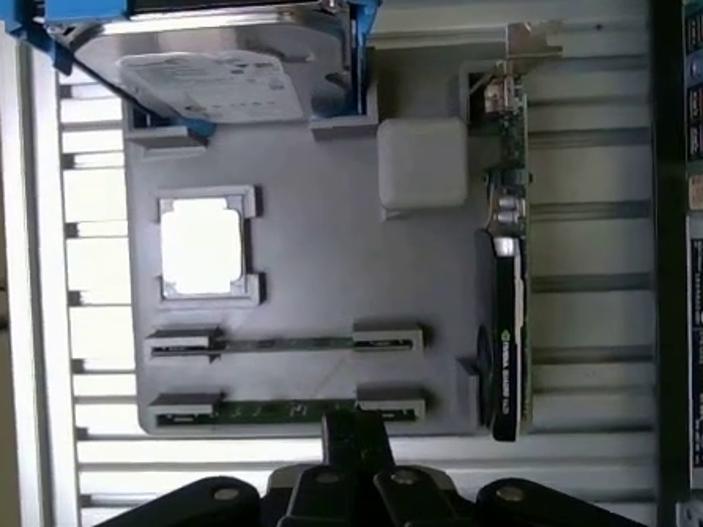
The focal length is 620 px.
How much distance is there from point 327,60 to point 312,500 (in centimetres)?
17.4

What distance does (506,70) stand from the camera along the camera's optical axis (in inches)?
9.65

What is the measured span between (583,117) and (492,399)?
16.6 cm

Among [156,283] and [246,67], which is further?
[156,283]

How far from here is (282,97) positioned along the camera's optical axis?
11.00 inches

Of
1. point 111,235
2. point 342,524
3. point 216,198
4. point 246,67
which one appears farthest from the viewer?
point 111,235

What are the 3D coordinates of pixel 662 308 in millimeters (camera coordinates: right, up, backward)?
(160, -23, -331)

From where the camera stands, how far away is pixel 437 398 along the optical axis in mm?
340

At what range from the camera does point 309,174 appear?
0.336m

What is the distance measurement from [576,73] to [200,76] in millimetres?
208

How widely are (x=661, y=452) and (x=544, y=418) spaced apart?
5.9 centimetres

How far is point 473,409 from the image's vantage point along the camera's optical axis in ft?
0.999

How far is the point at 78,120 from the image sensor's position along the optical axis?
1.131ft

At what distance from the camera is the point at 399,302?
1.110ft

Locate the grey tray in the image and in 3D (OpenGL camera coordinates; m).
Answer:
(308,250), at (-0.024, 0.007, -0.338)

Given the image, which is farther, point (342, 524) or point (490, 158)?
point (490, 158)

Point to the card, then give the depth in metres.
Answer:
(508, 327), 0.267 metres

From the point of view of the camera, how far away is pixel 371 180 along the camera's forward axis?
336 mm

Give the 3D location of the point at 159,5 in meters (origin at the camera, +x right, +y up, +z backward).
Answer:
(-0.060, 0.080, -0.188)
